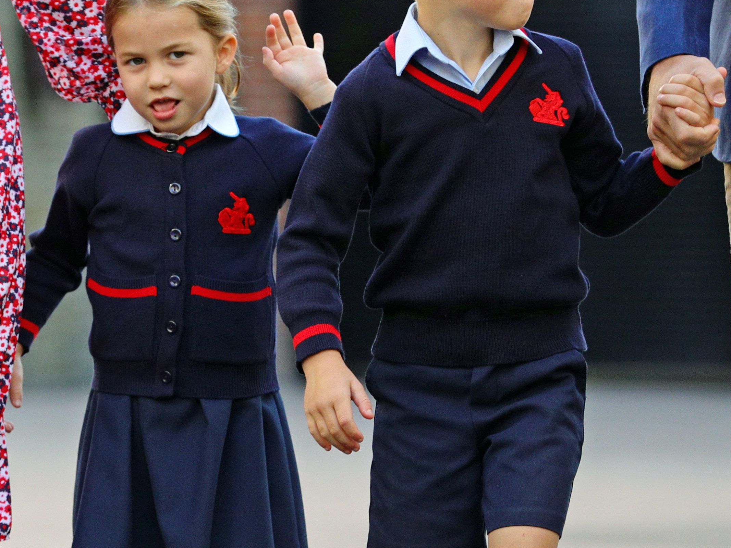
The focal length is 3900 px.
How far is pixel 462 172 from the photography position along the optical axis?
687 centimetres

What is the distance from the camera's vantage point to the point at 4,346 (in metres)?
7.16

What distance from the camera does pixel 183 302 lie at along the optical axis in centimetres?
724

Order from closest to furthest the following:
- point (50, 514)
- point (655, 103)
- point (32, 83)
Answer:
point (655, 103) < point (50, 514) < point (32, 83)

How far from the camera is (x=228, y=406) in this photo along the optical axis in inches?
285

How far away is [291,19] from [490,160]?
36.5 inches

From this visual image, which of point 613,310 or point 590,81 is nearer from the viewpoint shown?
point 590,81

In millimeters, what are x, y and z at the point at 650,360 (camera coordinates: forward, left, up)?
(23375, -1708, -520)

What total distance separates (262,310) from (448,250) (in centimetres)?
61

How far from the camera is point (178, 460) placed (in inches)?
282

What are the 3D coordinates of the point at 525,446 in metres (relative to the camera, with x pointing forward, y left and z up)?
(6.69, -0.27, -0.30)

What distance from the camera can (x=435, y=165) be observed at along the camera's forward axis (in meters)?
6.90

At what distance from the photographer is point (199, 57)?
23.9 feet

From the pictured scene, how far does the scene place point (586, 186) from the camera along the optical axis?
7.10m

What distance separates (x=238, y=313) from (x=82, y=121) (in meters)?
15.4

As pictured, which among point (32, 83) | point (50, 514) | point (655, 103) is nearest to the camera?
point (655, 103)

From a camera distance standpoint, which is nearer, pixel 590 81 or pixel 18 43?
pixel 590 81

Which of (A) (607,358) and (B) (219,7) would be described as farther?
(A) (607,358)

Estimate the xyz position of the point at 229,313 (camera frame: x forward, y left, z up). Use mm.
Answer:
(7259, 254, -74)

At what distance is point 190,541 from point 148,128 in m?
0.83

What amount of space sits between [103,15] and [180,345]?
78 cm

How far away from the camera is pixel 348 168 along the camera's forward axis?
691cm

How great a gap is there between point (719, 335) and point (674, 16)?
53.5 ft
